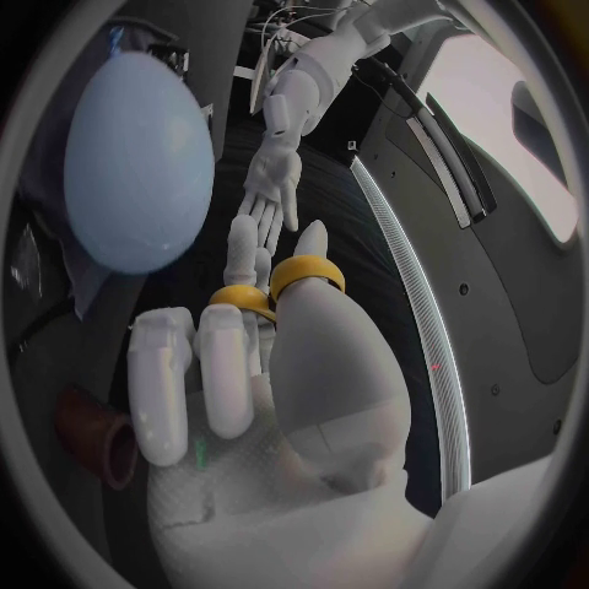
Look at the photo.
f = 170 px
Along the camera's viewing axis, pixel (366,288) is 1.19m out.
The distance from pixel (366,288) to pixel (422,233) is 0.76m.
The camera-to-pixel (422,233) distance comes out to 1.19m.
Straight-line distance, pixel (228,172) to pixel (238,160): 0.22m.
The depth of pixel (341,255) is 1.23m.
